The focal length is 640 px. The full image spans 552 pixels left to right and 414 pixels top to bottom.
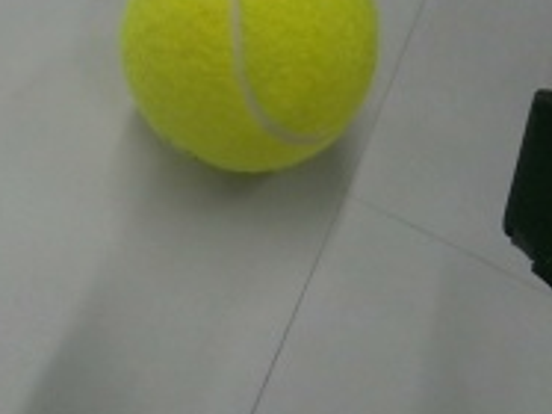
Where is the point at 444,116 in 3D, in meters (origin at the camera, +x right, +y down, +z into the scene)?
(0.054, -0.030, 0.220)

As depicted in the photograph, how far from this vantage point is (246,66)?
14.1 centimetres

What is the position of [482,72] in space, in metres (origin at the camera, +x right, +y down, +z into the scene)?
(0.071, -0.048, 0.235)

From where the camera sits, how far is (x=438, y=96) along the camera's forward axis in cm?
22.4

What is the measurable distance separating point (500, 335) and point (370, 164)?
0.196 feet

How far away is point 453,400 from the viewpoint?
0.170 m

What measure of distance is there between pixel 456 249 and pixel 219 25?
9.9 centimetres

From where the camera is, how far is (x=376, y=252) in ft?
0.611

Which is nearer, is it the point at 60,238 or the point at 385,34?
the point at 60,238

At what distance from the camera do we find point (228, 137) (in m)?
0.152

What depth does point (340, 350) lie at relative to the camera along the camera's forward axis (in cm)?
16.9

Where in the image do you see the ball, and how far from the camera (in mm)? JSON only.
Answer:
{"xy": [249, 42], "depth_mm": 139}

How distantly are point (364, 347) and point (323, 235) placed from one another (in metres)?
0.033

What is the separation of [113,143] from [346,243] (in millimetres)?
73

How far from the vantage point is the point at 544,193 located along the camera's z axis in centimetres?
7.7

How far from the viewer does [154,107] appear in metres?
0.154

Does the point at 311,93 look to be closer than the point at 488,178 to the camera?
Yes

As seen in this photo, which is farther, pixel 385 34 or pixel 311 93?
pixel 385 34
